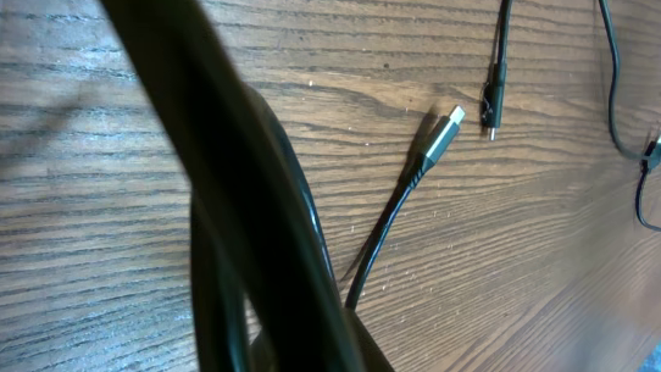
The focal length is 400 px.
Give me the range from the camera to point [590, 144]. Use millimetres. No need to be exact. 334
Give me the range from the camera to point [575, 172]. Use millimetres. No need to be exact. 324
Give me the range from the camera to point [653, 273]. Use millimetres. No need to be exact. 602
